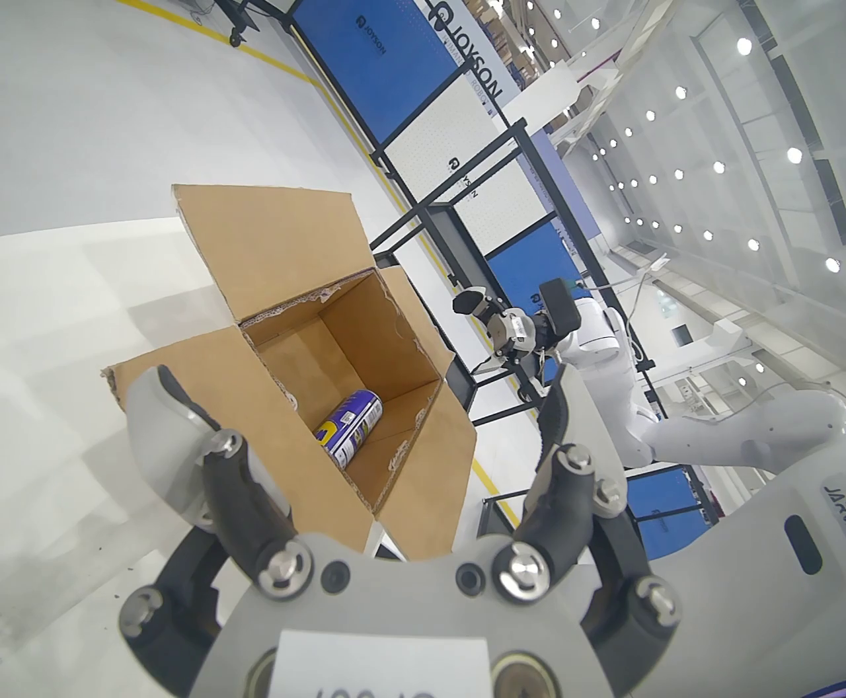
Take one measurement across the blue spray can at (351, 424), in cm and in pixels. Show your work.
Real span ≈ 6.4 cm
Endpoints: (335, 409), (366, 438)
Span in the image = √((366 − 335)² + (438 − 409)²) = 42 px
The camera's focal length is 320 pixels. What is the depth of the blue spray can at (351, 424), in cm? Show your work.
Distance from the camera = focal length × real span / span in the image = 320 × 6.4 / 42 = 48.8 cm
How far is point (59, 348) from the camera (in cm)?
28.8
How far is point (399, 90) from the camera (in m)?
2.70
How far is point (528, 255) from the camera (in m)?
2.90
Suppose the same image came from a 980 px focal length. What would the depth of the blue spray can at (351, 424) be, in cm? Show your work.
Distance from the camera = focal length × real span / span in the image = 980 × 6.4 / 42 = 149.3 cm
